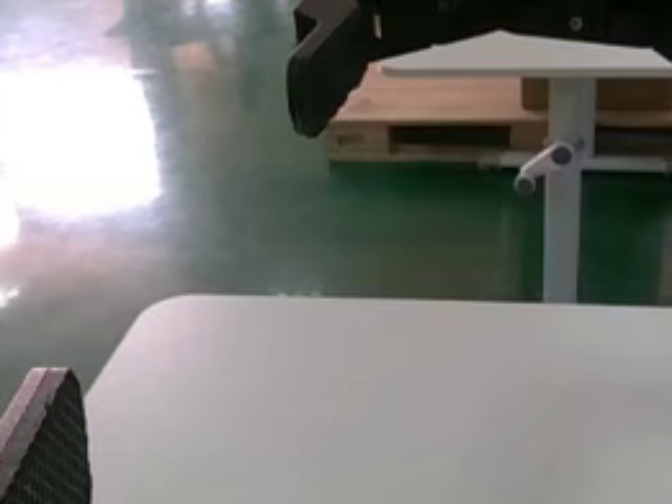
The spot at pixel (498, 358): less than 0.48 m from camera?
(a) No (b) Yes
a
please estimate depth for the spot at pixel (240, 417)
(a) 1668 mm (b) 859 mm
b
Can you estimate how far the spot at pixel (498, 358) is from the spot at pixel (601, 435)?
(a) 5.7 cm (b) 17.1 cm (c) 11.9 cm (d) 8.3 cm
c
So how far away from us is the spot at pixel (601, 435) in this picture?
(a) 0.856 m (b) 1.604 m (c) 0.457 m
a
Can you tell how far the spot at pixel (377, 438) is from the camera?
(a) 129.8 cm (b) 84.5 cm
b
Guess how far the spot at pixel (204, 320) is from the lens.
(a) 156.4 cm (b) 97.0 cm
b
